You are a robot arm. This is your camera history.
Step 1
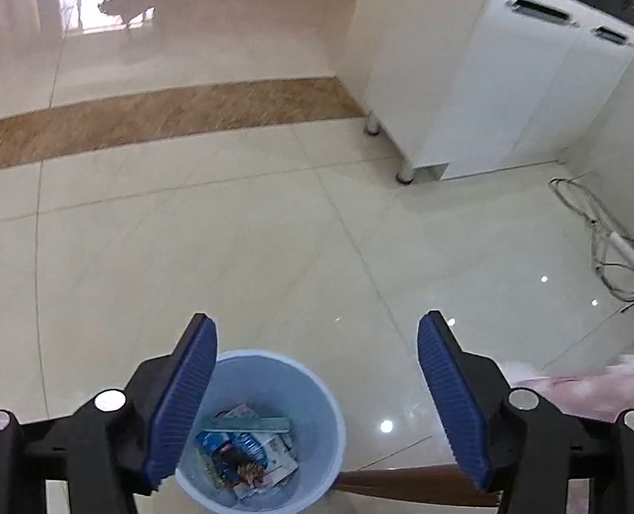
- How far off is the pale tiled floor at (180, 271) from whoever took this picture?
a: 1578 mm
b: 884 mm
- b: 884 mm
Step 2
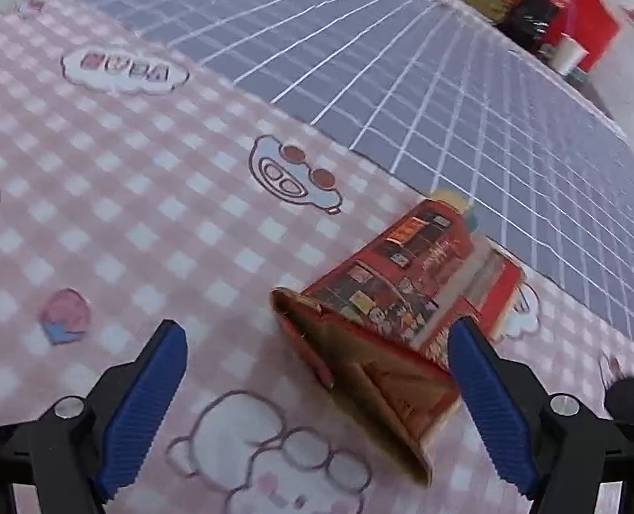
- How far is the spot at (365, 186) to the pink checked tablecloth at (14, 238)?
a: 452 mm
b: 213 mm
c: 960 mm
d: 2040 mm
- b: 213 mm
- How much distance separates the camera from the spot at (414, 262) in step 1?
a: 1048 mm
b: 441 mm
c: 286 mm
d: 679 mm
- a: 1048 mm
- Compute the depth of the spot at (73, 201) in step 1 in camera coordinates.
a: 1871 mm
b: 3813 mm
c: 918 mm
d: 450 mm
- c: 918 mm
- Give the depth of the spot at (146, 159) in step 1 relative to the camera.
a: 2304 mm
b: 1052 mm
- b: 1052 mm
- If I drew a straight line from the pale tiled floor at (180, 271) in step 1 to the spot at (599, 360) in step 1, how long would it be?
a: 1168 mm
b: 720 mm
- a: 1168 mm
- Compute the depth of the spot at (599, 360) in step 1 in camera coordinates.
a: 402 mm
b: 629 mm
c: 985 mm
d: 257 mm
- c: 985 mm
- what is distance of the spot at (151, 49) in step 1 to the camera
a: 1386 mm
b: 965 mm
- a: 1386 mm
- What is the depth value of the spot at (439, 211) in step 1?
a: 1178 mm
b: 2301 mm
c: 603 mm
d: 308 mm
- a: 1178 mm
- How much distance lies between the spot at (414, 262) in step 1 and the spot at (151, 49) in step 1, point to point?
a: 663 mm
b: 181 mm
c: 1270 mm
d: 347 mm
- c: 1270 mm
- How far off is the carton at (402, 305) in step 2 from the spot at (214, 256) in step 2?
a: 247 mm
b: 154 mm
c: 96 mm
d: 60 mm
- c: 96 mm
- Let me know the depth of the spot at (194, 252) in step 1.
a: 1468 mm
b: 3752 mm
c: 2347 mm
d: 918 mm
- d: 918 mm
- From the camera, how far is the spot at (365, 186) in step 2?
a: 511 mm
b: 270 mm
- b: 270 mm
